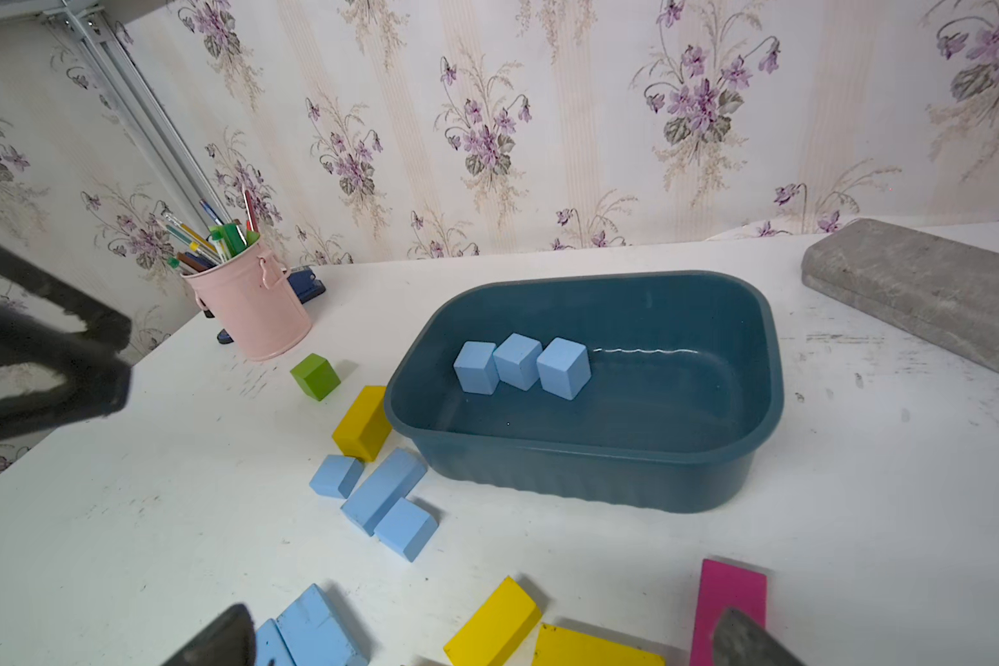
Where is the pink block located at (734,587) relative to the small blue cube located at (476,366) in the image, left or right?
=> right
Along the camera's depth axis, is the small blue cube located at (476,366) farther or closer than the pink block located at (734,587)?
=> farther
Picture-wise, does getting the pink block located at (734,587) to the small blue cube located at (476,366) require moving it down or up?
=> up
